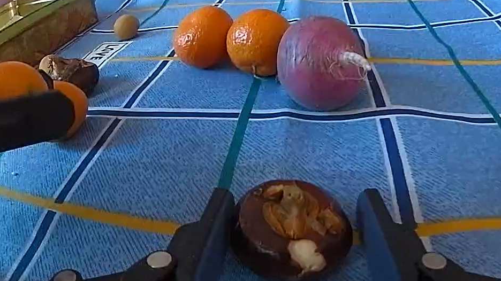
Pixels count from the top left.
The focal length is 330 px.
Question: does moving the round purple-red radish to the small tan round fruit at pixel (127, 23) mean bringing it closer to the camera or farther from the camera?
Answer: Farther

Question: quick one: does the small tan round fruit at pixel (127, 23) move right or left to get to the round purple-red radish?
Answer: Right

Question: Is the round purple-red radish more than 4 inches wide from edge to edge? Yes or no?
Answer: No

